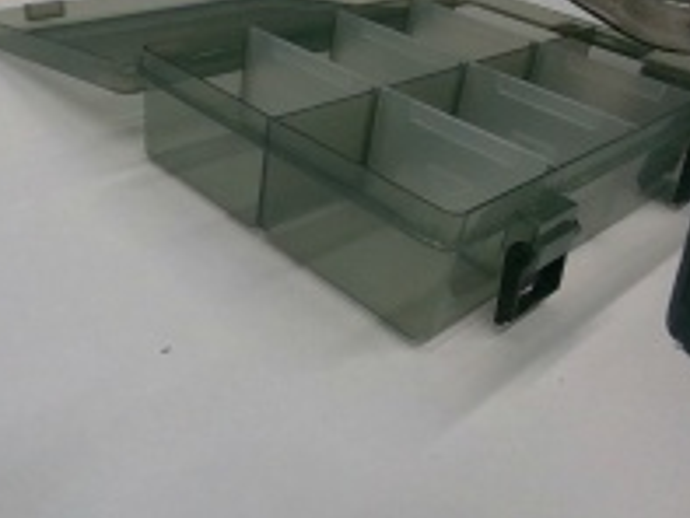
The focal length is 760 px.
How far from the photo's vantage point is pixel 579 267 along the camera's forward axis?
25.2cm

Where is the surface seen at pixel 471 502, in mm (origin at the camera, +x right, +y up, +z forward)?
(25, -51, 166)

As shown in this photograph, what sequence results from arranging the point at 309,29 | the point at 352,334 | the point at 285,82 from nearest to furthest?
the point at 352,334 → the point at 285,82 → the point at 309,29

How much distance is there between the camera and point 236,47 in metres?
0.273

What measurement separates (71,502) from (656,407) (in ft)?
0.466

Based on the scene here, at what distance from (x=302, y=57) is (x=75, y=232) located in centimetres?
9.8

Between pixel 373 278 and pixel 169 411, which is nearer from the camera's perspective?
pixel 169 411

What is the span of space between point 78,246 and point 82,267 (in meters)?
0.011

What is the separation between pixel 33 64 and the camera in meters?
0.330

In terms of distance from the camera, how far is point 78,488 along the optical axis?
5.89 inches

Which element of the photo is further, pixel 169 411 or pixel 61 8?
pixel 61 8

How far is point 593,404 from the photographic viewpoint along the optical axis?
20.0 centimetres

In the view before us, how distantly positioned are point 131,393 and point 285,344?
0.043 meters

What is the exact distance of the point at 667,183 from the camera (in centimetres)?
29.7

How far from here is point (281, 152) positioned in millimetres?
208

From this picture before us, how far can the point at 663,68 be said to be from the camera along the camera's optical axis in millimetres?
317

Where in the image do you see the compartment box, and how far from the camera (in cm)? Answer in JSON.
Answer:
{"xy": [432, 124], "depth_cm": 23.2}

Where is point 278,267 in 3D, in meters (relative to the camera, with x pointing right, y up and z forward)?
(-0.020, -0.002, 0.225)
